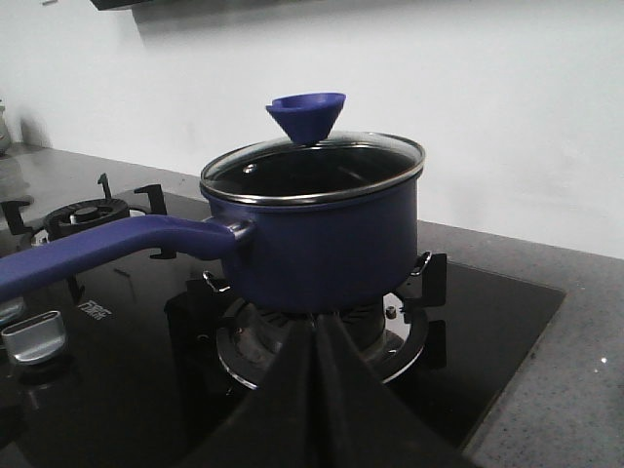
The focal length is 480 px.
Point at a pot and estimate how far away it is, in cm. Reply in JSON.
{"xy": [310, 228], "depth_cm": 30.0}
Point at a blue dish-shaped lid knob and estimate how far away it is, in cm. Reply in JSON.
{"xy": [306, 116], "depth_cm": 33.9}
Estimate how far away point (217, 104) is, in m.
0.816
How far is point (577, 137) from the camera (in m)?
0.489
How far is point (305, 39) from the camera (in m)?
0.652
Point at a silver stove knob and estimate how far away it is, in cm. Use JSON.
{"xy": [37, 338], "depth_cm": 39.7}
